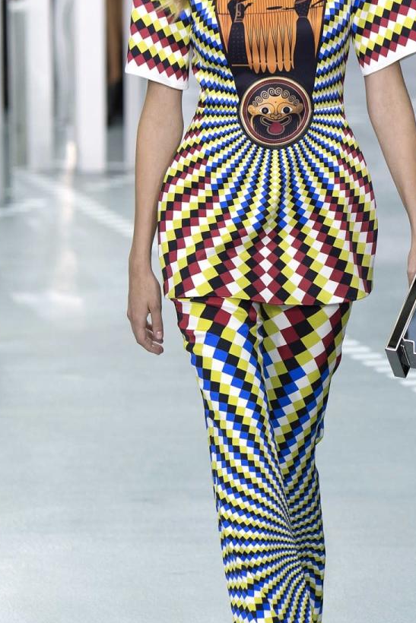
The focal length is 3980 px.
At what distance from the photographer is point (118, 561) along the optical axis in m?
6.60

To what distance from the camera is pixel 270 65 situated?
4.77 metres

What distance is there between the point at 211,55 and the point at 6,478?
287 centimetres

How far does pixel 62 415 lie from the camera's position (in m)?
8.51

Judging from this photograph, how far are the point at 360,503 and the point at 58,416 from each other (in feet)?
4.49

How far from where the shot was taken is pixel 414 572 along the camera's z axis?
6500 mm

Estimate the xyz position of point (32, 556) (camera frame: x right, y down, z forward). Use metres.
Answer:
(-0.29, 0.41, 6.67)

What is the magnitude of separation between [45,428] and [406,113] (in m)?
3.47

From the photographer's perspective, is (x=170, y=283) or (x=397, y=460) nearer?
(x=170, y=283)

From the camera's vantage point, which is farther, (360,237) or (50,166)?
(50,166)

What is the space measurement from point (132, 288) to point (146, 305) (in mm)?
32

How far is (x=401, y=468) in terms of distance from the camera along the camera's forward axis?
7706 mm

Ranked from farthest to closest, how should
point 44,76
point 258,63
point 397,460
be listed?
point 44,76
point 397,460
point 258,63

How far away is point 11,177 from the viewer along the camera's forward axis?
14.3m

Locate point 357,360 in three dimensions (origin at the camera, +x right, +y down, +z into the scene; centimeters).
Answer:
(36, 12, 957)

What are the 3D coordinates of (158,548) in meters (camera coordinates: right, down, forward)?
(-0.08, 0.40, 6.73)

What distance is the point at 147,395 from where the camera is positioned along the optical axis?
29.1ft

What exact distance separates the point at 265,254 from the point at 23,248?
7.55m

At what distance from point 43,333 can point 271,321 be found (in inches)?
204

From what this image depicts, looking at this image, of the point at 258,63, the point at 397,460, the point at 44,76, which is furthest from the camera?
the point at 44,76

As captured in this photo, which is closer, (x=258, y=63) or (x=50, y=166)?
(x=258, y=63)

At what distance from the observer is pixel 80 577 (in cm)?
646

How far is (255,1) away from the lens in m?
4.74
